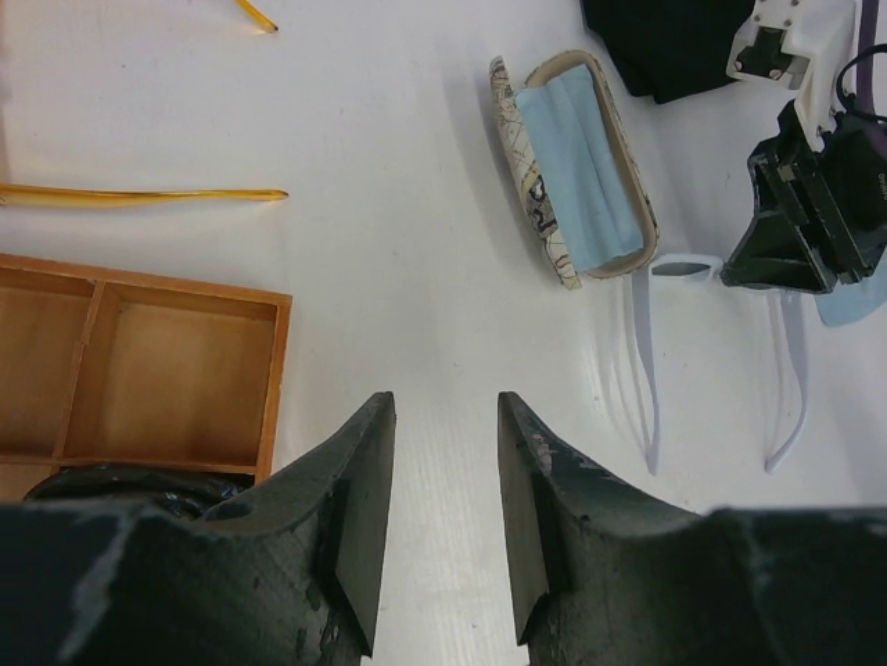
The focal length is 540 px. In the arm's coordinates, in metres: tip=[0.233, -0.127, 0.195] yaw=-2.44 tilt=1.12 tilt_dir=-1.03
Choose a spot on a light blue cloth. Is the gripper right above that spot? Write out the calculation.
Light blue cloth: pixel (599, 225)
Spot straight below the gripper: (347, 426)
Offset right in the picture: about 0.164 m
Offset up in the picture: about 0.137 m
Picture right, in the arm's axes = (cos(yaw), sin(yaw)) = (cos(-2.44), sin(-2.44)) = (-0.764, -0.645)
Picture up, in the arm's axes = (-sin(yaw), cos(yaw)) = (0.645, -0.764)
Move = offset right * picture right + offset up * picture up = 0.164 * (-0.764, -0.645) + 0.137 * (0.645, -0.764) = (-0.037, -0.210) m
New position = tip + move = (0.233, -0.127) + (-0.037, -0.210) = (0.196, -0.337) m
Distance to move = sqrt((-0.037)^2 + (-0.210)^2) = 0.213 m
Lined up (within 0.02 m)? 0.213 >= 0.02, so no
